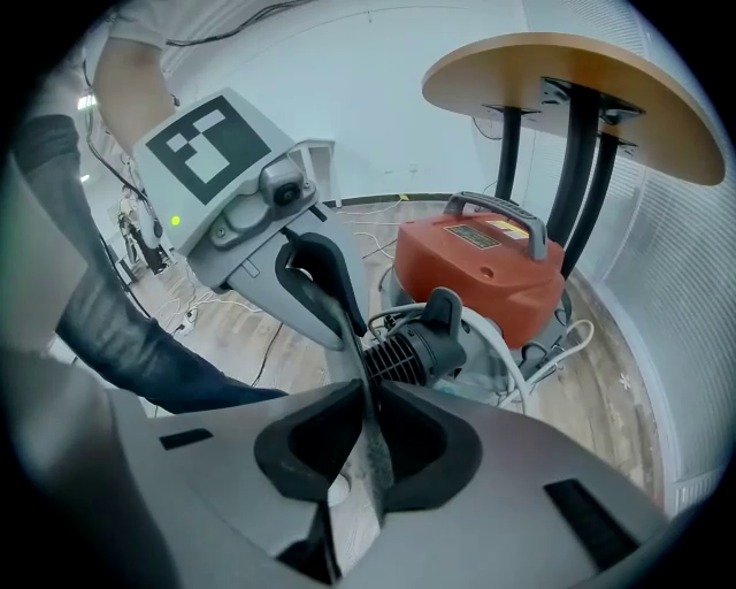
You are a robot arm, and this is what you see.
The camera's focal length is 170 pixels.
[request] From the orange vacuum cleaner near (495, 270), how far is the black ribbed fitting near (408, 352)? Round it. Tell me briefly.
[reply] roughly 10 centimeters
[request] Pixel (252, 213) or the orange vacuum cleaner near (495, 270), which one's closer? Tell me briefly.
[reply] Should be pixel (252, 213).
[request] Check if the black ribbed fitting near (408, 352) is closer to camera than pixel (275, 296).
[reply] No
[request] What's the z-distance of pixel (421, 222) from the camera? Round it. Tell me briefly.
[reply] It's 21 centimeters away.
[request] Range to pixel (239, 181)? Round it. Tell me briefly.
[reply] I'd estimate 7 centimeters.
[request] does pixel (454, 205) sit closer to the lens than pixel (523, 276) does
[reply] No
